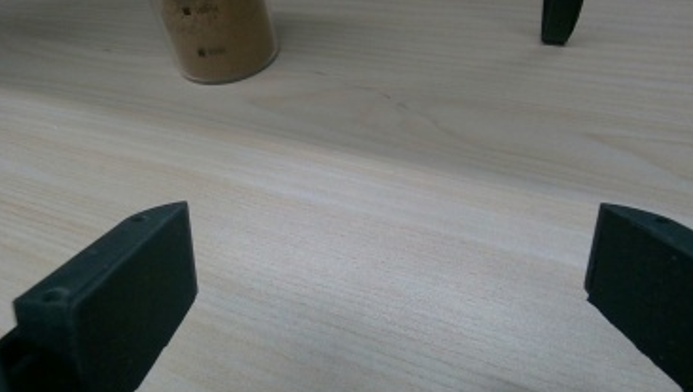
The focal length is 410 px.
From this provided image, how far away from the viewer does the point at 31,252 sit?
0.781 ft

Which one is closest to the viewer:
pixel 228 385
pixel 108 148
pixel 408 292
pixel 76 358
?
pixel 76 358

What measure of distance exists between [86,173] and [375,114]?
0.675 ft

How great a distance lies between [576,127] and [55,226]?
337 mm

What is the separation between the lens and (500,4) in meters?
0.41

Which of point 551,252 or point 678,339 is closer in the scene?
point 678,339

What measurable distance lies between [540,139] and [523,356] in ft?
0.49

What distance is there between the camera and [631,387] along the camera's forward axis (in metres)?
0.16

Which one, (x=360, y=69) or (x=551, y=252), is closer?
(x=551, y=252)

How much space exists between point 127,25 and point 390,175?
0.38 meters

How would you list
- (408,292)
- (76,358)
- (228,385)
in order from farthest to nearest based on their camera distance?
(408,292) > (228,385) > (76,358)

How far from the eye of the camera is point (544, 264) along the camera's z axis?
203 mm

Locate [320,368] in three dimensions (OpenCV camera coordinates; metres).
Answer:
(-0.011, 0.074, 0.178)

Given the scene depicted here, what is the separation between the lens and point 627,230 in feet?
0.27

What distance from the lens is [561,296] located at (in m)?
0.19

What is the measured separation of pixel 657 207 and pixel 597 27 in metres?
0.22

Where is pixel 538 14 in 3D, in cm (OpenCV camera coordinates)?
(18.5, -17.5, 38.8)

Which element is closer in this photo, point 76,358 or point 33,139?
point 76,358

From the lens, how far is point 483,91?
12.16 inches

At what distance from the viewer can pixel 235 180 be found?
0.27 metres

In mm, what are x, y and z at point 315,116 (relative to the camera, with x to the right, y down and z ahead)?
(-23, -59, 306)

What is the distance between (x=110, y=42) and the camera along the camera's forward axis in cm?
42.9
